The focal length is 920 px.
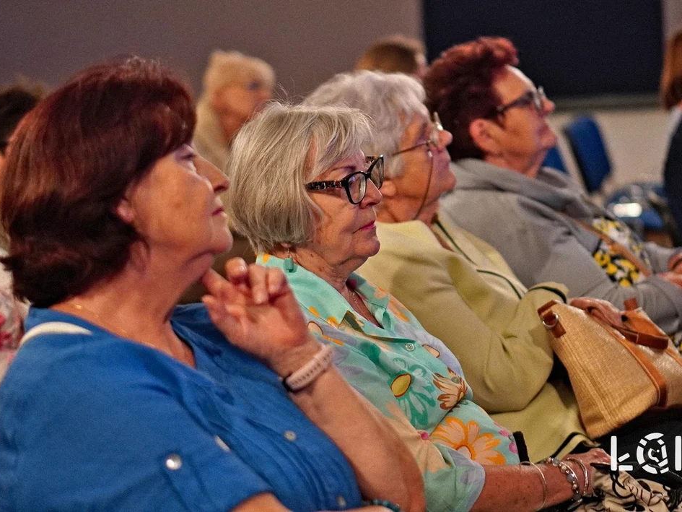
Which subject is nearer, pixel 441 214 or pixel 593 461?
pixel 593 461

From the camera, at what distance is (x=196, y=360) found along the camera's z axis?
1459 mm

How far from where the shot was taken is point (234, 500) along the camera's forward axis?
1.22 m

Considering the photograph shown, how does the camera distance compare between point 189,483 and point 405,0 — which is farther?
point 405,0

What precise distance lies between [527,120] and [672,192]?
1125 millimetres

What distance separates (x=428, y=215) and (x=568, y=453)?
80 centimetres

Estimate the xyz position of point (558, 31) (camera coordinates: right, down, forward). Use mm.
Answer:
(1701, -1758, 7158)

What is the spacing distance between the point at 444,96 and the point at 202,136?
258 centimetres

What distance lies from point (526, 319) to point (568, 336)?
0.13m

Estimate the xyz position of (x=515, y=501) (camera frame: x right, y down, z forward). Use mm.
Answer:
(339, 476, 1775)

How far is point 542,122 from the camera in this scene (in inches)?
124

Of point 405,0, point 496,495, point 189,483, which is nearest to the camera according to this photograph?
point 189,483

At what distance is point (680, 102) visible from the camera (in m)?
4.56

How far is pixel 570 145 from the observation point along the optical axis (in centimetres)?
574

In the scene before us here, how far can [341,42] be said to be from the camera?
6786mm

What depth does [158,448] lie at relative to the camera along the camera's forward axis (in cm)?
122

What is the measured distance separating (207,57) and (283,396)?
525 cm

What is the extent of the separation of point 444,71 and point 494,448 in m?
1.56

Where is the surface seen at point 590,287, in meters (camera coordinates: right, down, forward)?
(0.77, 0.10, 2.83)

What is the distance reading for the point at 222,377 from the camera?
1.46 m

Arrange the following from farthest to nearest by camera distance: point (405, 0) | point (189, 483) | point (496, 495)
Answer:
point (405, 0) → point (496, 495) → point (189, 483)

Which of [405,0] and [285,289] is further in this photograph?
[405,0]

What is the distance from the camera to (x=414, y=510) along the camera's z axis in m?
1.54
